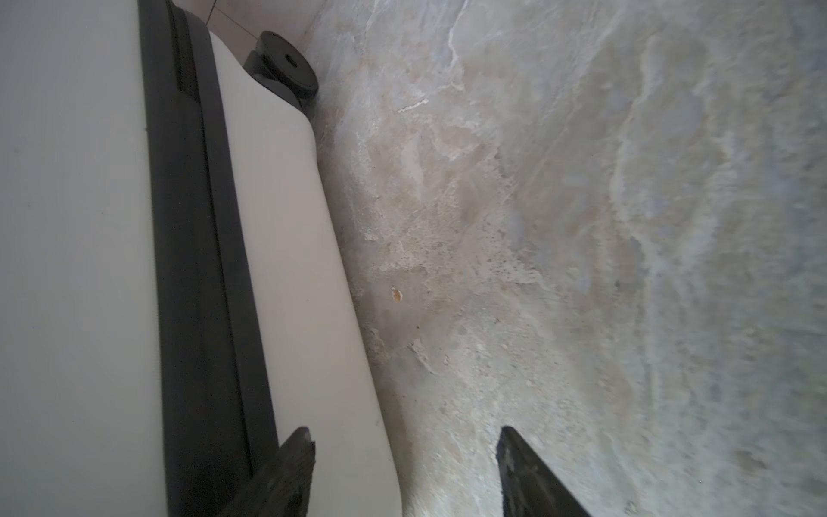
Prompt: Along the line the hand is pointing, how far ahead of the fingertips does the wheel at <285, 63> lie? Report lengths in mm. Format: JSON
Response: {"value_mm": 258}

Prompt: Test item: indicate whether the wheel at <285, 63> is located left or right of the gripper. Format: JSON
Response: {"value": "left"}

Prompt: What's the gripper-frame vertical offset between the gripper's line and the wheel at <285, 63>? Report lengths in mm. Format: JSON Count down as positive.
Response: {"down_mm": -133}

